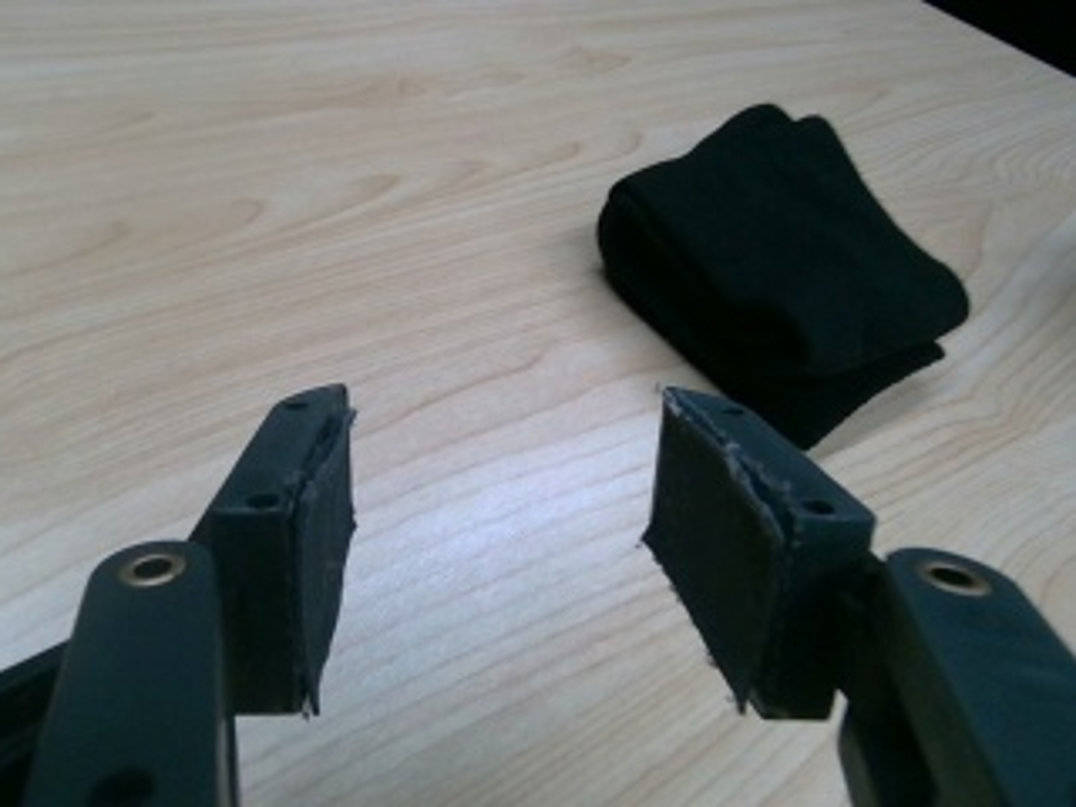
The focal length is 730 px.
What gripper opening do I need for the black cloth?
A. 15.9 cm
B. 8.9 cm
B

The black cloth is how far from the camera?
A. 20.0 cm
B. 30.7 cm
A

